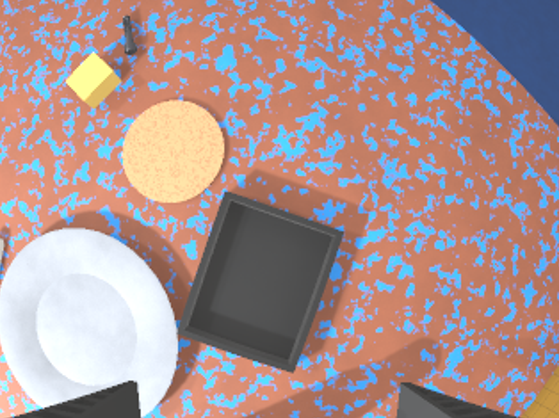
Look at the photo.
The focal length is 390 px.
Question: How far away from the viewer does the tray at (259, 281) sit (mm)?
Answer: 327 millimeters.

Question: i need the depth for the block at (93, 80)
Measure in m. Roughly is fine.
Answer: 0.31 meters.

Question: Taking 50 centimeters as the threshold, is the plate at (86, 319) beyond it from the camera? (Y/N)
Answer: N.

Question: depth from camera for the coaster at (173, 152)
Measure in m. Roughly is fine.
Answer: 0.33 meters.

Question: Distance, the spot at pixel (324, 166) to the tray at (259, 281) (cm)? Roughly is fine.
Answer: 12 centimeters.

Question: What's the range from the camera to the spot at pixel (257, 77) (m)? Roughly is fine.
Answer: 0.35 meters.

